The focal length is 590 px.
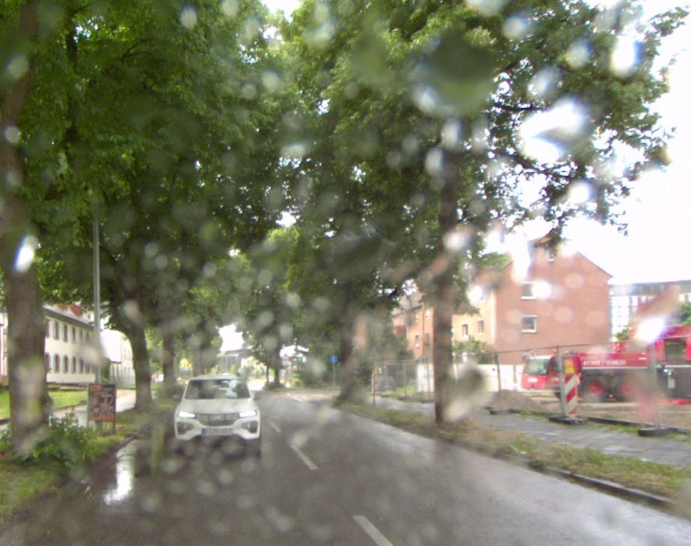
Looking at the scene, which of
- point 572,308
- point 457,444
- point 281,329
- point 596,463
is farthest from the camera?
point 281,329

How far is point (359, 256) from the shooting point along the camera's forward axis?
81.7 ft

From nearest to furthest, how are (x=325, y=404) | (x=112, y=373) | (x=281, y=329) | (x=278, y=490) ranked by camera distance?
(x=278, y=490) < (x=325, y=404) < (x=281, y=329) < (x=112, y=373)

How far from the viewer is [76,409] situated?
71.9 feet

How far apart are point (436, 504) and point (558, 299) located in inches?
1908

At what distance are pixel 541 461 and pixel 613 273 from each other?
155 ft

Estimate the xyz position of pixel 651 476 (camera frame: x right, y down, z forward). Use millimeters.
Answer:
(4190, 2928, 9064)

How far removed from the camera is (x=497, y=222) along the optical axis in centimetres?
1876

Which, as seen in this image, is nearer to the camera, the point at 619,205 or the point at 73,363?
the point at 619,205

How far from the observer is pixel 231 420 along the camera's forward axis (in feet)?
33.4

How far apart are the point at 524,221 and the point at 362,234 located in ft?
31.1

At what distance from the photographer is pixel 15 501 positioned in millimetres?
6157

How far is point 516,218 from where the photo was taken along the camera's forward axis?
17716 mm

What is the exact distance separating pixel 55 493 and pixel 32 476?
701 millimetres

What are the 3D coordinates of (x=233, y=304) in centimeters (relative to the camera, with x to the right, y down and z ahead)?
(-1069, 289, 5385)

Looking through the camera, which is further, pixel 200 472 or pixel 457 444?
pixel 457 444

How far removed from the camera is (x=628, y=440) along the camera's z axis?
1350cm

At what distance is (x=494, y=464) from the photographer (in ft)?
35.9

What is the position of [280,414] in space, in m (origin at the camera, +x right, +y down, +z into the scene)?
(-2.50, 5.19, 21.26)

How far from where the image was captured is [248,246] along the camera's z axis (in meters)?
32.0

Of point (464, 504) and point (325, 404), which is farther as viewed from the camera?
point (325, 404)

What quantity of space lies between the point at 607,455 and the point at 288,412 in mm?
13028

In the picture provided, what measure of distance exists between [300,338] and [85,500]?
54528mm
